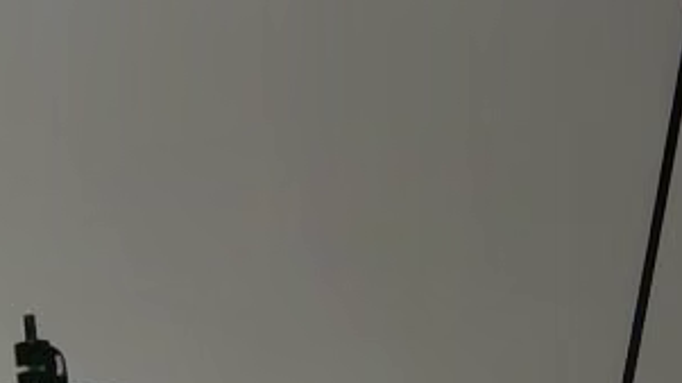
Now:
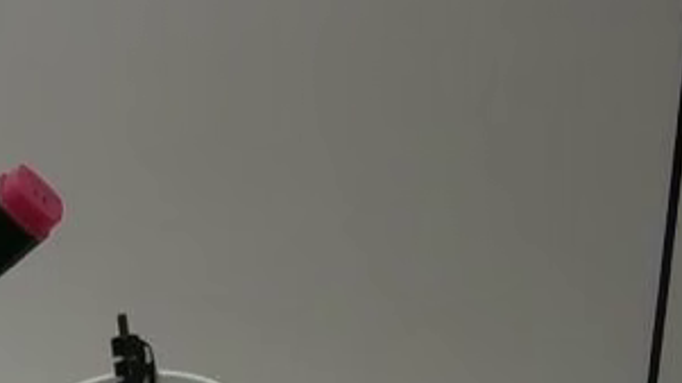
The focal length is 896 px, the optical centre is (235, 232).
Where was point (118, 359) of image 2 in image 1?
[23, 369]
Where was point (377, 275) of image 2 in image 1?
[323, 283]
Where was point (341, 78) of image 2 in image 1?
[296, 54]
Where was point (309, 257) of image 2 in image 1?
[247, 259]
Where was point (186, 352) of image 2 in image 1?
[99, 365]
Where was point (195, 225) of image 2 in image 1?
[117, 218]
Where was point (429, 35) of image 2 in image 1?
[400, 9]
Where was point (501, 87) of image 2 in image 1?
[478, 72]
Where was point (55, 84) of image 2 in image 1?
out of view
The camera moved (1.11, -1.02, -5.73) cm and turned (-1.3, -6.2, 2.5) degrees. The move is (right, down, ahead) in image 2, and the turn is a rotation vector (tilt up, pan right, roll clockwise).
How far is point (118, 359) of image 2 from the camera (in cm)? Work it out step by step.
Same point in image 1: (23, 369)
Lens distortion: small
With the camera's turn undone = (23, 369) rotated by (1.3, 6.2, -2.5) degrees = (129, 353)
Disparity in x = 129 − 118 = 11 px
Pixels from centre = 129 − 235 = -106 px
Depth = (focal length × move right − pixels from centre × move ahead) ÷ disparity = (896 × 1.11 − (-106) × (-5.73)) ÷ 11 = (994.56 − 607.38) ÷ 11 = 387.18 ÷ 11 = 35.2 cm
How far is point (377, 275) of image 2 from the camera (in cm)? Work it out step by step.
Same point in image 1: (323, 283)
Lens distortion: small
With the camera's turn undone = (323, 283) rotated by (1.3, 6.2, -2.5) degrees = (424, 257)
Disparity in x = 424 − 377 = 47 px
Pixels from centre = 424 − 235 = 189 px
Depth = (focal length × move right − pixels from centre × move ahead) ÷ disparity = (896 × 1.11 − 189 × (-5.73)) ÷ 47 = (994.56 − (-1082.97)) ÷ 47 = 2077.53 ÷ 47 = 44.2 cm
